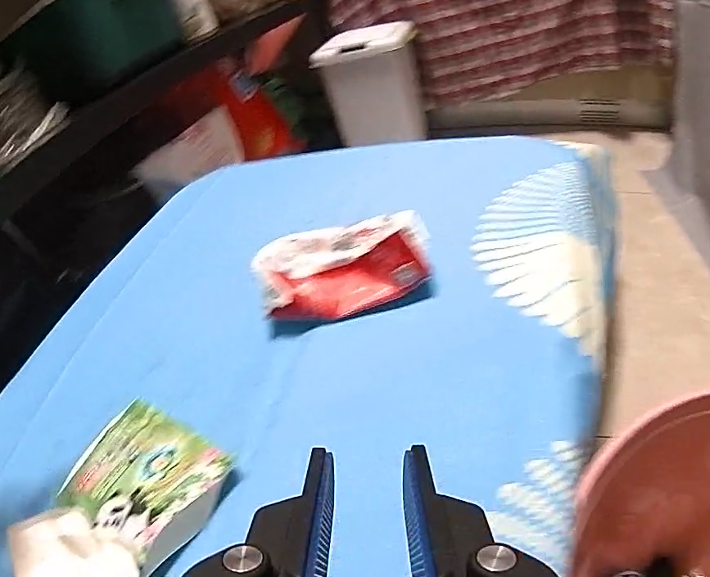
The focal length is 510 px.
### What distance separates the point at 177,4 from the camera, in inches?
26.7 in

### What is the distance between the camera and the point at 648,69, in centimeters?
97.9 cm

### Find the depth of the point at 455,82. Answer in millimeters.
1136 mm

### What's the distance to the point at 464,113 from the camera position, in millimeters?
1255 mm

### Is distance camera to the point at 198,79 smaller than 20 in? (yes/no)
no

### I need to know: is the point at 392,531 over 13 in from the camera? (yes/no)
no

